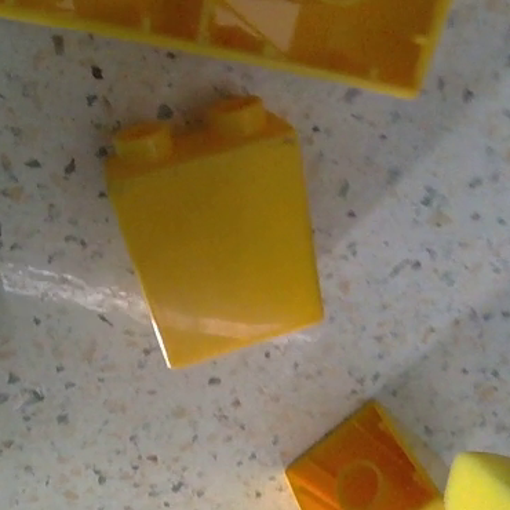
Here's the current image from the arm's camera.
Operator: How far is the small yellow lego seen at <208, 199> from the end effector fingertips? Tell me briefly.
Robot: Something like 4.8 cm.
